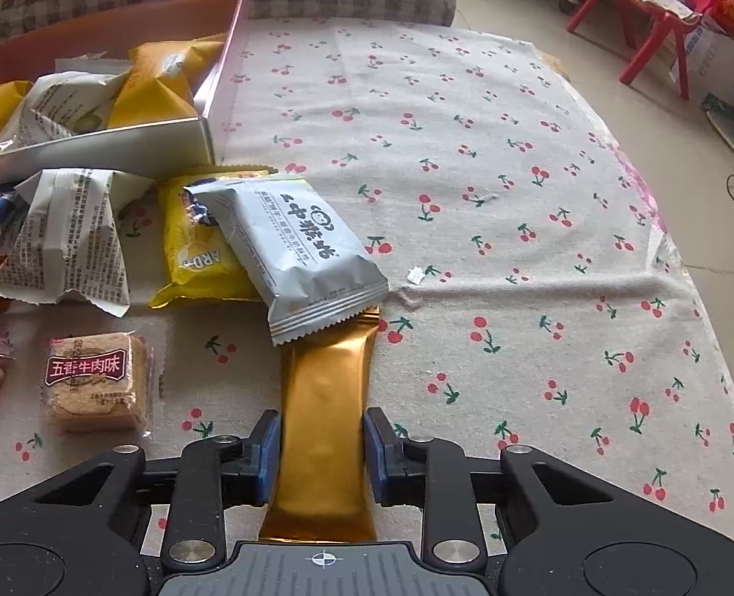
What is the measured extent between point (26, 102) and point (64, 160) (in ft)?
0.19

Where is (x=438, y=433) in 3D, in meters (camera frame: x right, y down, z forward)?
(0.029, 0.053, 0.170)

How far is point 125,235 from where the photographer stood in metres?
0.21

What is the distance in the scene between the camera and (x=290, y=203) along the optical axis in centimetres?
18.6

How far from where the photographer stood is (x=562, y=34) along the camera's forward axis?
1.18 m

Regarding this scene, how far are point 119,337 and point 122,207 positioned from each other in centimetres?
7.6

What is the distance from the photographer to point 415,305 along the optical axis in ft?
0.66

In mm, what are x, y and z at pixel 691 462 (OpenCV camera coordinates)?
(162, 78, 169)

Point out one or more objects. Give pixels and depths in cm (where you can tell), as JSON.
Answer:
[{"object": "yellow packet", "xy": [198, 250], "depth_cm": 17.7}, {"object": "grey-white packet", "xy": [295, 250], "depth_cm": 17.1}, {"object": "clear-wrapped biscuit block", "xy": [95, 383]}, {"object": "newspaper-print packet", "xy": [70, 244], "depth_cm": 16.0}, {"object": "gold-wrapped bar", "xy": [327, 395], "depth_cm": 13.7}]

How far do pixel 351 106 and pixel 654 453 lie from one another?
0.875 feet

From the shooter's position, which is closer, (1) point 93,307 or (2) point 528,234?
(1) point 93,307

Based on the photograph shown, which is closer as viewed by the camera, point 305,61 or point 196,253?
point 196,253

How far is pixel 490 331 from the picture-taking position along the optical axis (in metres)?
0.20

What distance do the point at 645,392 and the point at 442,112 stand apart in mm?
213

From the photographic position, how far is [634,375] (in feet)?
0.63

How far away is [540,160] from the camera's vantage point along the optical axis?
0.27 metres

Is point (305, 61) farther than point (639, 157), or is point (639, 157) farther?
point (639, 157)

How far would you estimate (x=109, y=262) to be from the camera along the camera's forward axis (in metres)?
0.17
